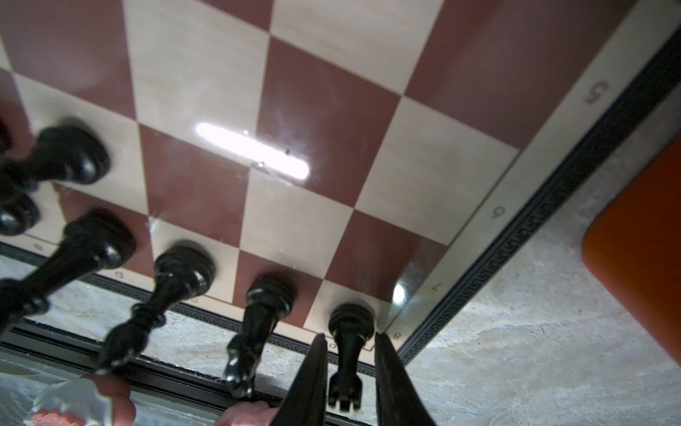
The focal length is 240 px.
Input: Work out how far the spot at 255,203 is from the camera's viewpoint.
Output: around 7.3 centimetres
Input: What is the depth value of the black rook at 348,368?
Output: around 7.8 centimetres
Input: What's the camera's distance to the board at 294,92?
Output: around 5.6 centimetres
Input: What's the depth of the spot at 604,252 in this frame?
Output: around 7.8 centimetres
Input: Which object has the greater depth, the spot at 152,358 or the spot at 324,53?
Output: the spot at 152,358
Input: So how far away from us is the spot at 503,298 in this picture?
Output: around 10.5 centimetres
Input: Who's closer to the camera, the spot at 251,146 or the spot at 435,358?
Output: the spot at 251,146
